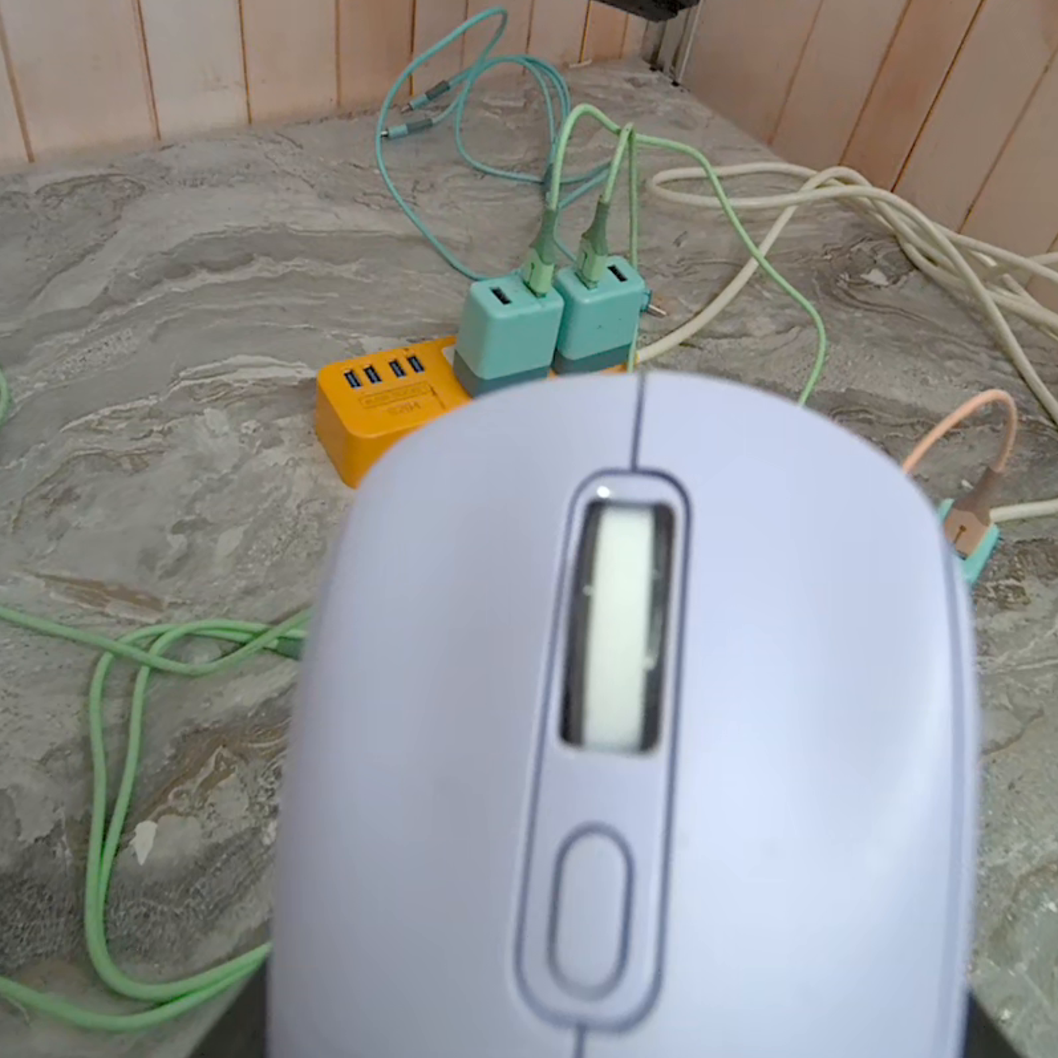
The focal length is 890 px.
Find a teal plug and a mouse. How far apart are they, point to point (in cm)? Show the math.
Teal plug: pixel (514, 320), depth ≈ 37.7 cm
Mouse: pixel (629, 851), depth ≈ 5.9 cm
Gap in the image plane ≈ 8.7 cm
Depth gap = 37.7 - 5.9 = 31.8 cm
Distance = sqrt(gap in the image plane^2 + depth gap^2) = sqrt(8.7^2 + 31.8^2) = 33.0 cm
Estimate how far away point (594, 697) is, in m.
0.063
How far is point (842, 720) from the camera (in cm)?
6.3
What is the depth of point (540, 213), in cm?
58.3
